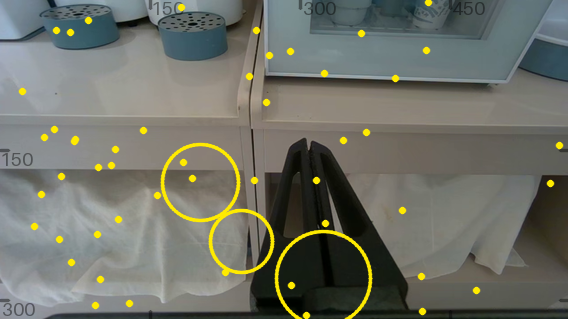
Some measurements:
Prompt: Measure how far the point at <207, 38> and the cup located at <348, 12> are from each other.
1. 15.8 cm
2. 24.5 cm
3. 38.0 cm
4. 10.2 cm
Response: 2. 24.5 cm

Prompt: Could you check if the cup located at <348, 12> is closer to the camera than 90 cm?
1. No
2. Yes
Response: 2. Yes

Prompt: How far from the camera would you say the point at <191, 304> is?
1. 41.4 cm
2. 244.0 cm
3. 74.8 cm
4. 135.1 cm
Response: 3. 74.8 cm

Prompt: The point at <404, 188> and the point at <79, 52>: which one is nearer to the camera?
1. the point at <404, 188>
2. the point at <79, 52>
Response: 2. the point at <79, 52>

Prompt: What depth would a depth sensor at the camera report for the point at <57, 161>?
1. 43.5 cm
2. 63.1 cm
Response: 1. 43.5 cm

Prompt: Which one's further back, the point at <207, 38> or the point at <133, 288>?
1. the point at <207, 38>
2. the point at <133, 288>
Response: 2. the point at <133, 288>

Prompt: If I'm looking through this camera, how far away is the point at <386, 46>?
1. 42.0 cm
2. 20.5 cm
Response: 1. 42.0 cm

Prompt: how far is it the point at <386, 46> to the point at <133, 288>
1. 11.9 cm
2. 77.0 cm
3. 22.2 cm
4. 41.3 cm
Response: 2. 77.0 cm

